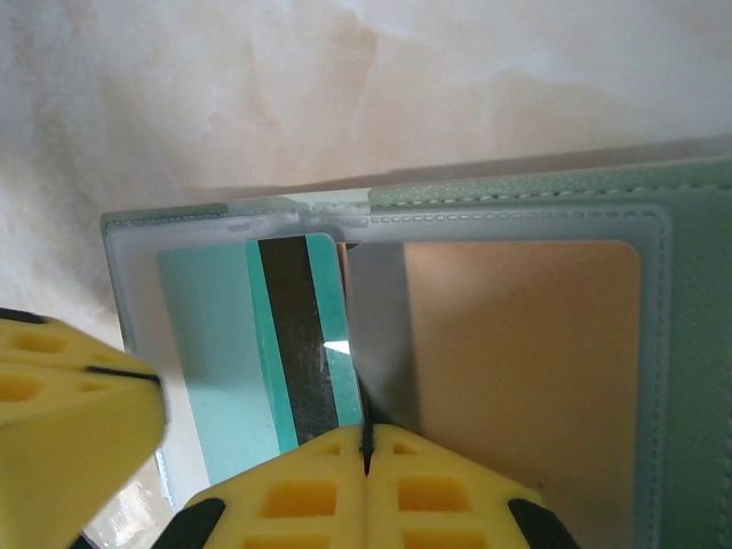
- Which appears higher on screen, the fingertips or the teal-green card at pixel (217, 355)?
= the teal-green card at pixel (217, 355)
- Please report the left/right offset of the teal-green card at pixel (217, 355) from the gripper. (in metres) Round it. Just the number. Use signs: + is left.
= 0.04
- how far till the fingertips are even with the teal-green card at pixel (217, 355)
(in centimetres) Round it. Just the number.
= 3
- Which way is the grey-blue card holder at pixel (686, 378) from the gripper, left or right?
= right
